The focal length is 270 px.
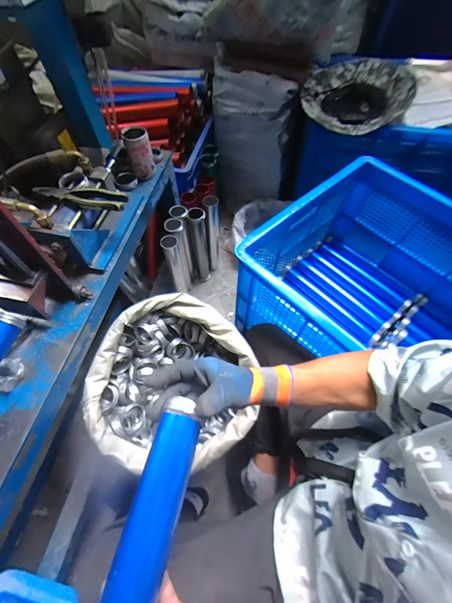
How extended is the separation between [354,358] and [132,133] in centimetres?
71.0

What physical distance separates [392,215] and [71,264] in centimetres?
85.1

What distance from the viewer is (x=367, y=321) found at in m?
0.855

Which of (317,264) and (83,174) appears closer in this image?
(83,174)

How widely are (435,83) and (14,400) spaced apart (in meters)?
1.261

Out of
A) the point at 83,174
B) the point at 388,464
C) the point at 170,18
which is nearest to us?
the point at 388,464

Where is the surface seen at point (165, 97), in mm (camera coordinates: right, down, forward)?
(-196, -659, 868)

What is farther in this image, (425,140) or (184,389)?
(425,140)

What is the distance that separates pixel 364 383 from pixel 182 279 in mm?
737

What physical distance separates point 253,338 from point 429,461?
420mm

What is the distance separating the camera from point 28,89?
1.955ft

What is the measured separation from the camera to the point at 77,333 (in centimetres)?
51.7

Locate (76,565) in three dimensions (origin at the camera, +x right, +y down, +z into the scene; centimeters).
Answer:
(-38.5, 67.4, 69.2)

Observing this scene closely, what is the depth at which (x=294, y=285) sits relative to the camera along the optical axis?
91.3 centimetres

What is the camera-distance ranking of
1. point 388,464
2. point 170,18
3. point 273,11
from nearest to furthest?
point 388,464 → point 273,11 → point 170,18

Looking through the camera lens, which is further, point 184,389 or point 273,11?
point 273,11

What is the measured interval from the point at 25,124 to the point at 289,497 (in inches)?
37.17

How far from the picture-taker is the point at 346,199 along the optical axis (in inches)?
32.85

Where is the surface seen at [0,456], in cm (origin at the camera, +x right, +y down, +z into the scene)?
(-34.4, 23.5, 40.7)

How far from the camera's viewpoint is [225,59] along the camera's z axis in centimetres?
94.3

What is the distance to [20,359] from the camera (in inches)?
18.93

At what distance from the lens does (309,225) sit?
2.720ft

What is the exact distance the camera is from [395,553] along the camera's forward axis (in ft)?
0.824
